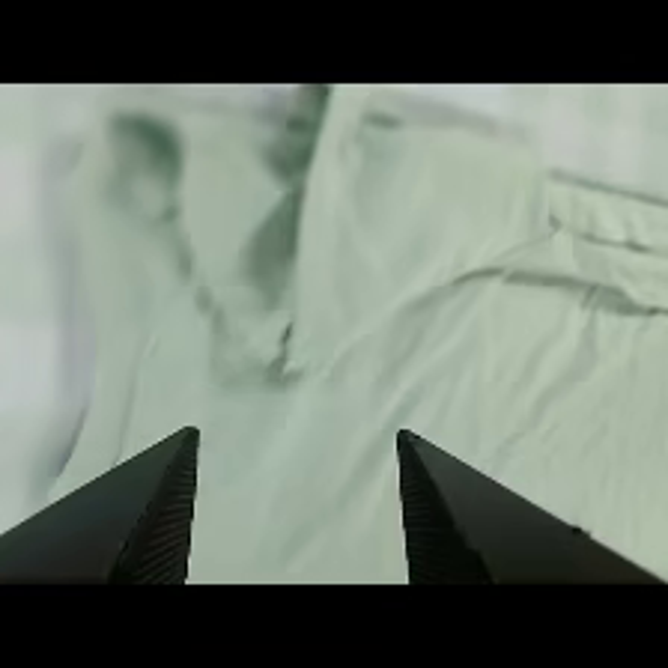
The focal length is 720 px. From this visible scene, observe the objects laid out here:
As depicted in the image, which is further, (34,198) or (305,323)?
(305,323)

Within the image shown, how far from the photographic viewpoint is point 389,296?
403mm

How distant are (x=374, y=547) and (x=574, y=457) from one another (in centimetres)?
19.4

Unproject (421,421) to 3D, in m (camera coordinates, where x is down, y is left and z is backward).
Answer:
(0.046, -0.067, -0.433)

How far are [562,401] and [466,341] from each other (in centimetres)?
11.5

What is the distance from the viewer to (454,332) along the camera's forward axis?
438 millimetres

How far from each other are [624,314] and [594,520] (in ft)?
0.535

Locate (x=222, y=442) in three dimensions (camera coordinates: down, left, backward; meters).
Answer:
(0.048, 0.044, -0.353)

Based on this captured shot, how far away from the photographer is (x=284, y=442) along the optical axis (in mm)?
376

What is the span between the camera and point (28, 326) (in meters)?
0.293

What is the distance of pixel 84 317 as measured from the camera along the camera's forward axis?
1.003 feet

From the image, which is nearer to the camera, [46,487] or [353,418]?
[46,487]

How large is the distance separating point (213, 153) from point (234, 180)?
0.052 ft

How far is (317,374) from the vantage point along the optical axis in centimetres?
38.1

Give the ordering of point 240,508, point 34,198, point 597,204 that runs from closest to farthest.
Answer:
point 34,198 → point 240,508 → point 597,204

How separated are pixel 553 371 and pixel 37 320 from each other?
0.351m

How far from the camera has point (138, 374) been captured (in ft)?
1.060

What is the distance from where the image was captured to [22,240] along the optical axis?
11.32 inches

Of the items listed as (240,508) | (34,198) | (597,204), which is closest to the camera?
(34,198)

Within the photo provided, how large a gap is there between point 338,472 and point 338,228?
135 millimetres

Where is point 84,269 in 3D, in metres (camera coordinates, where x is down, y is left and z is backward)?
(-0.032, 0.096, -0.303)

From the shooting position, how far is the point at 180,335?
33.2 cm

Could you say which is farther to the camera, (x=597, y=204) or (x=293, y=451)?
(x=597, y=204)
